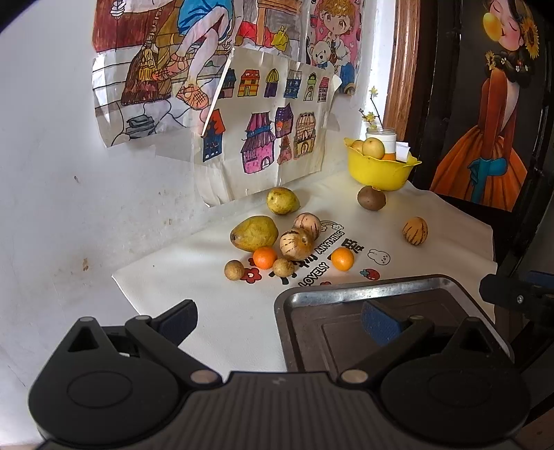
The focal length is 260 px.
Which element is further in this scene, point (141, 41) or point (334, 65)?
point (334, 65)

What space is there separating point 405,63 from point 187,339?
0.822 meters

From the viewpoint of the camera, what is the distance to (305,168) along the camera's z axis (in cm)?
58.4

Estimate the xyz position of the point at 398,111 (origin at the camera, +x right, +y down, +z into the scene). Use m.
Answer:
(0.353, -0.381, 0.631)

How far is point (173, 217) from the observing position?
0.377 m

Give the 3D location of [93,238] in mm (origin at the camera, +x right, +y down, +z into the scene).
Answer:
(-250, -3, 280)

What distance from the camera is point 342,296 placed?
0.321 meters

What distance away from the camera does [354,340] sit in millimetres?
271

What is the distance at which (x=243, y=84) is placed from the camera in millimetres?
346

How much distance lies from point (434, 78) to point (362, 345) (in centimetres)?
93.0

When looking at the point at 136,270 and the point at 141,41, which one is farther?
the point at 136,270

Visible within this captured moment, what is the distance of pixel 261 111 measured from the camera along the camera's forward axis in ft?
1.331

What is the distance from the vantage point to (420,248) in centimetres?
43.8

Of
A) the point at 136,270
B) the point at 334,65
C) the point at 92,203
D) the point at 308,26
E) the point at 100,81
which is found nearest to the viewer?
the point at 100,81

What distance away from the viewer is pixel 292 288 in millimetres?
315

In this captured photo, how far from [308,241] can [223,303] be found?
0.495ft

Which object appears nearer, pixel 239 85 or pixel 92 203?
pixel 92 203

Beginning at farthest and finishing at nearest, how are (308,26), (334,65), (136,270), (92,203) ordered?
(334,65), (308,26), (136,270), (92,203)

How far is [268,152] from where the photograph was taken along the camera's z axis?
46.3 centimetres

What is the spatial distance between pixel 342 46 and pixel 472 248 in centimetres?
56.6

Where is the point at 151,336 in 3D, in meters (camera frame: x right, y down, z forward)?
(-0.046, 0.034, 0.079)

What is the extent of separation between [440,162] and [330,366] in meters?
0.957

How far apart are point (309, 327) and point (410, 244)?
11.33 inches
